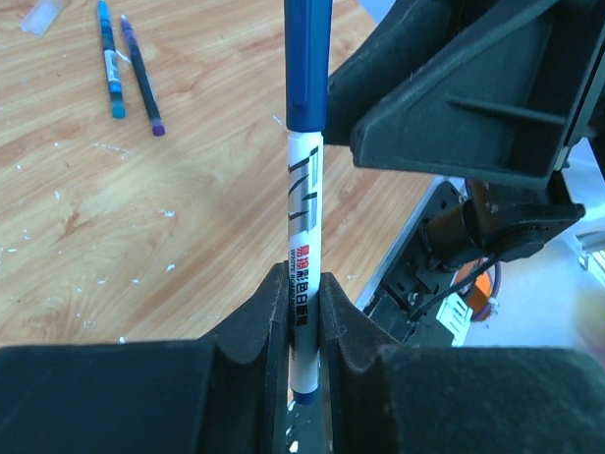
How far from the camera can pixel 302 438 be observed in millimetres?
286

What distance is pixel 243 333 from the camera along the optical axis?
8.5cm

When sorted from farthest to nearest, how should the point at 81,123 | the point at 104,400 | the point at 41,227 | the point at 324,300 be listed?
the point at 81,123 → the point at 41,227 → the point at 324,300 → the point at 104,400

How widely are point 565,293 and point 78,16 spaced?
683mm

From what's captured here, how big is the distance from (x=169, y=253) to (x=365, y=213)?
0.685 ft

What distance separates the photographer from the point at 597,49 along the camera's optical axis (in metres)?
0.12

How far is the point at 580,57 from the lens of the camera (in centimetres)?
12.4

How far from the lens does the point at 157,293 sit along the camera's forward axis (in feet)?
0.90

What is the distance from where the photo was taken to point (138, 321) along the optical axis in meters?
0.26

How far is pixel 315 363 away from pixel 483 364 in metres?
0.10

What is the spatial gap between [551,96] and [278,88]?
1.043ft

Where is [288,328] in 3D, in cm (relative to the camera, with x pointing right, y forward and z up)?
(-0.4, 12.0, -3.2)

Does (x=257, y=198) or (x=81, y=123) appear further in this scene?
(x=257, y=198)

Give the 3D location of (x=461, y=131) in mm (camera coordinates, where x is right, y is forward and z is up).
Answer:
(52, 124, 31)

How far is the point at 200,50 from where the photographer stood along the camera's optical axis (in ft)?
1.24

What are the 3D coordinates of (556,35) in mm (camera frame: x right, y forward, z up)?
(87, 128, 65)

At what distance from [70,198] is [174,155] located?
8.6cm

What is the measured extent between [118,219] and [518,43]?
0.857 feet

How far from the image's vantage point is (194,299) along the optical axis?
28.4cm

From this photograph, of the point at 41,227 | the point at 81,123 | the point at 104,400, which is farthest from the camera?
the point at 81,123

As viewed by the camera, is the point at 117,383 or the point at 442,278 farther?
the point at 442,278

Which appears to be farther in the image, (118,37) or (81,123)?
(118,37)

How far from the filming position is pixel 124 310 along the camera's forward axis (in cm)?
25.8
